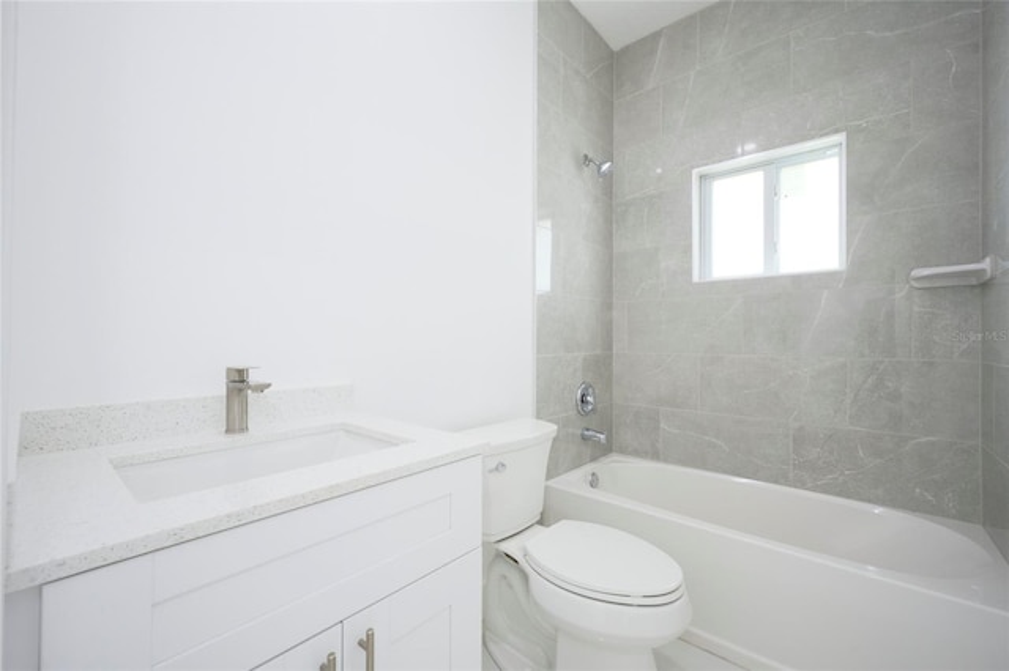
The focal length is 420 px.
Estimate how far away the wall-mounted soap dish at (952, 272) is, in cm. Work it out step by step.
Edge pixels: (909, 283), (1008, 266)
True size ≈ 36.1 cm
Size in the image = √((1008 − 909)² + (283 − 266)²) = 100 px
Depth = focal length × true size ÷ size in the image = 420 × 36.1 ÷ 100 = 151.6 cm
